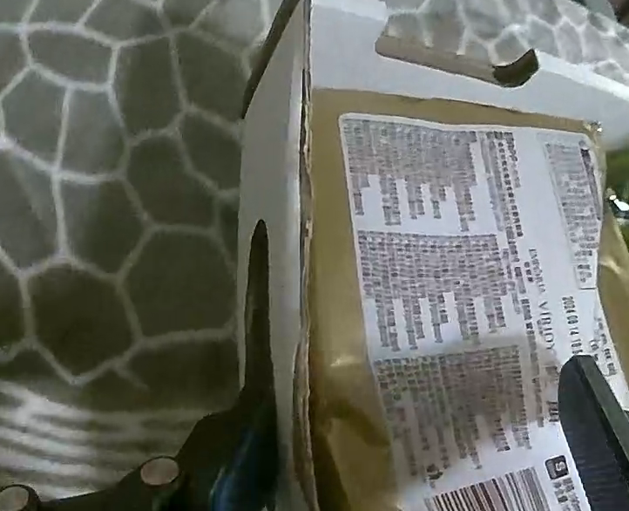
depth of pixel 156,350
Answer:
157 mm
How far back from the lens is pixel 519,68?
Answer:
163 mm
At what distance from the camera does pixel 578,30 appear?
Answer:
278 mm
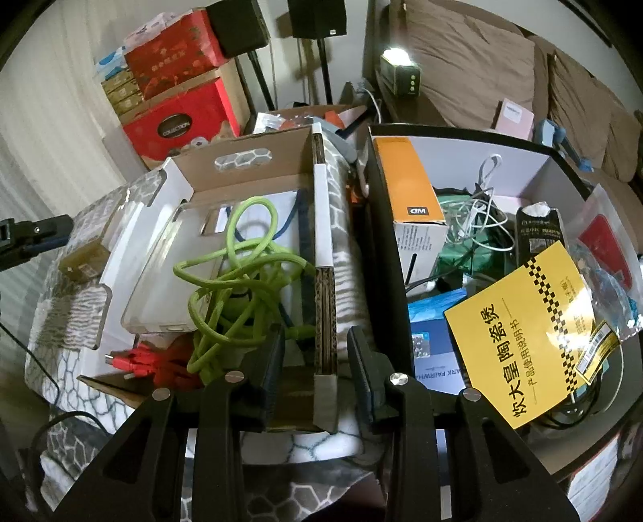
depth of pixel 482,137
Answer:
216 mm
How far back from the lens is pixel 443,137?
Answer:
227 mm
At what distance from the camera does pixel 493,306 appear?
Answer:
150 mm
